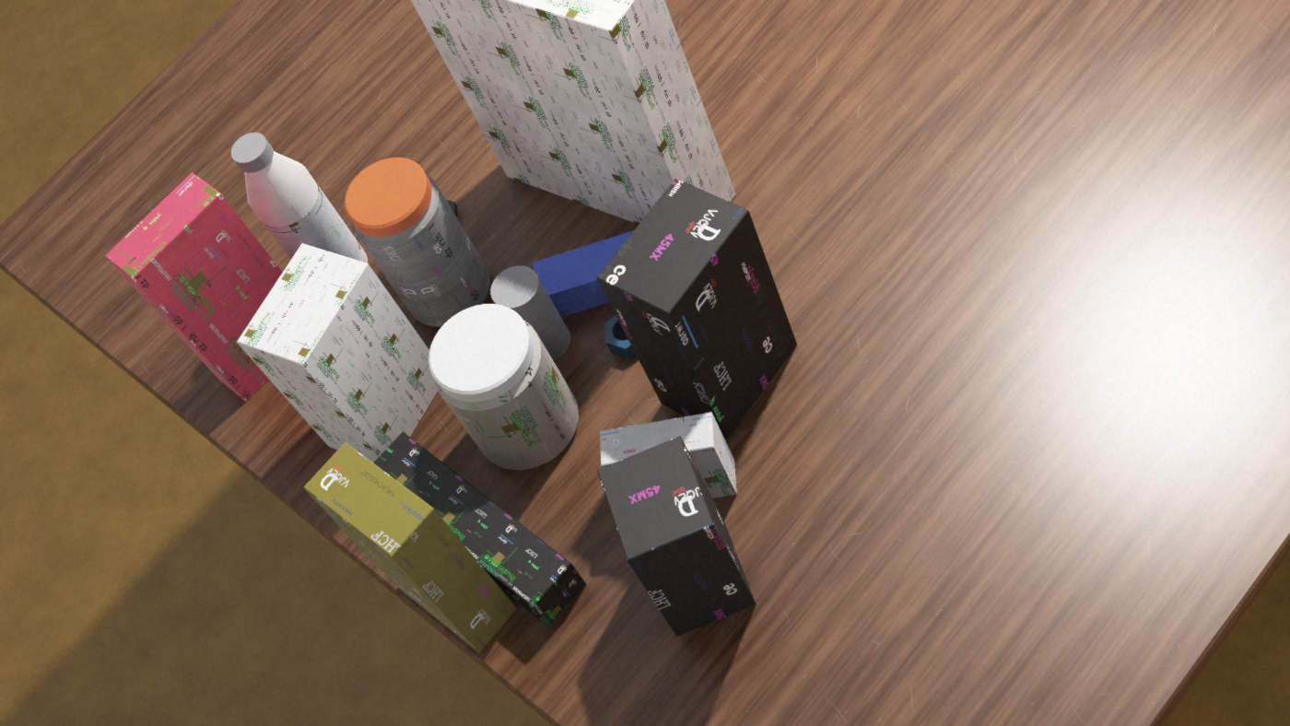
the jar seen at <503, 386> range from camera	1.20 m
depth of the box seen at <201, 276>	1.30 m
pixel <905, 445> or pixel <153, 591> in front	pixel <905, 445>
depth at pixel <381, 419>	1.29 m
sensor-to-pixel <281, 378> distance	1.25 m
